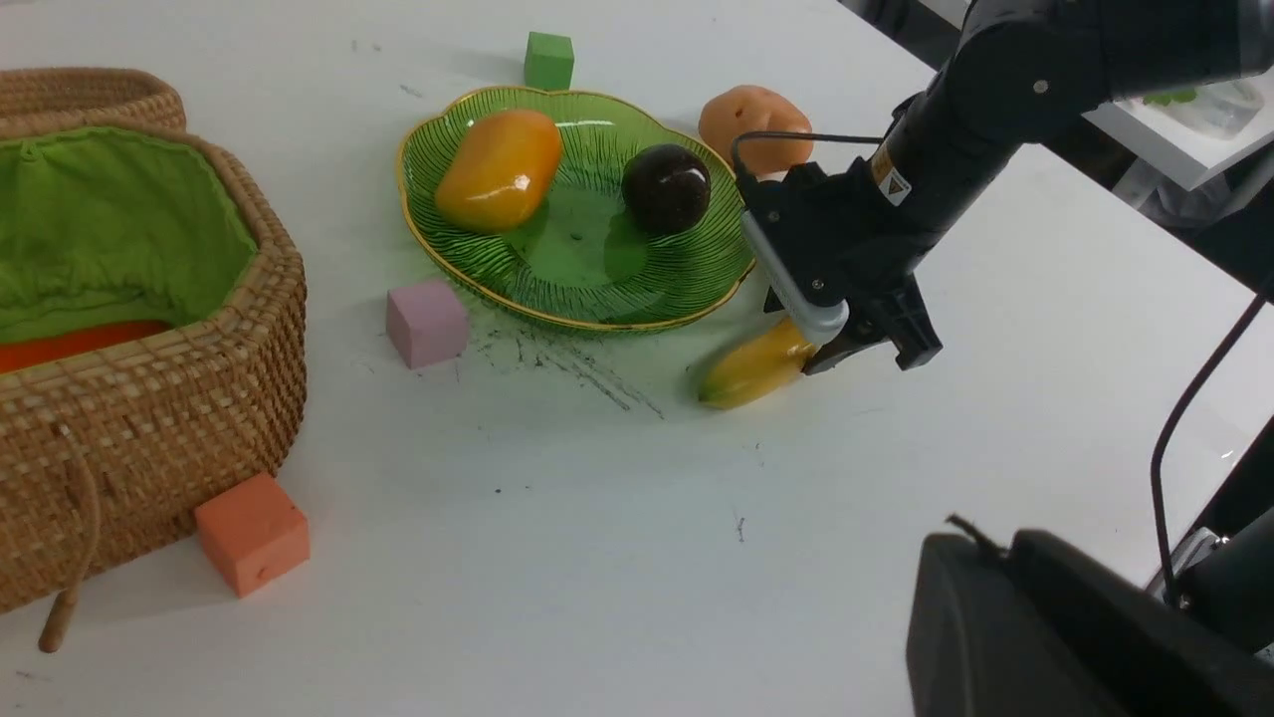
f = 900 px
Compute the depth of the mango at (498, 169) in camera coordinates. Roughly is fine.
The distance between the lens and the mango at (498, 169) is 58 centimeters.

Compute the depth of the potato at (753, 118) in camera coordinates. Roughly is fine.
The distance between the lens and the potato at (753, 118) is 70 centimeters.

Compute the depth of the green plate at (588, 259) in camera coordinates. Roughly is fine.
The distance between the lens and the green plate at (588, 259) is 61 centimeters.

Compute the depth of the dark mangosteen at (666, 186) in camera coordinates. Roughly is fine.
The distance between the lens and the dark mangosteen at (666, 186) is 61 centimeters.

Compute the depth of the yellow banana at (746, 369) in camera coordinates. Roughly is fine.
The distance between the lens and the yellow banana at (746, 369) is 54 centimeters.

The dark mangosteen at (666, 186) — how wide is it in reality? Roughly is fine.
In reality, the dark mangosteen at (666, 186) is 6 centimeters wide.

